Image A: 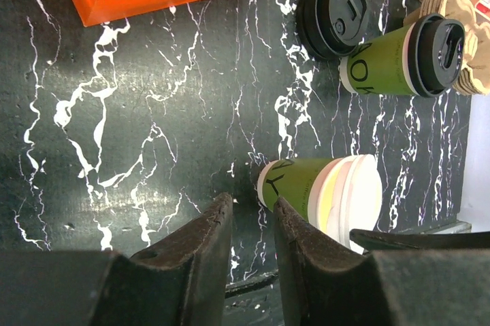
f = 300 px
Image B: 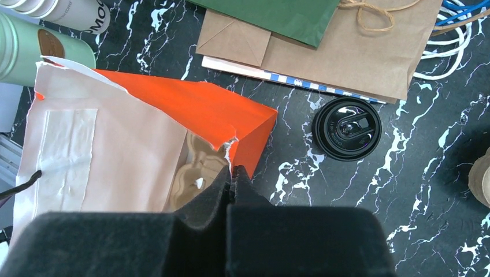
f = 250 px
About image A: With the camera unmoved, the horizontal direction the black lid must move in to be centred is left.
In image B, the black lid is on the right.
